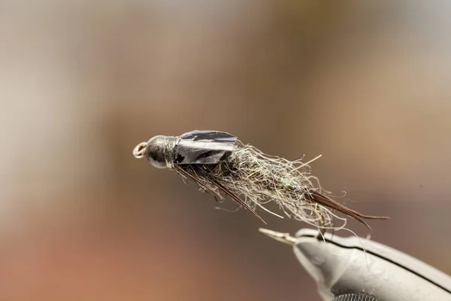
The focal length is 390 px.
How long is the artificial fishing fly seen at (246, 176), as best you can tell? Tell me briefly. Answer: A ruler laid along the artificial fishing fly seen at (246, 176) would read about 2 centimetres.
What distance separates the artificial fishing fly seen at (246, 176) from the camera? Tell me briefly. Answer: The range from the camera to the artificial fishing fly seen at (246, 176) is 3 centimetres.
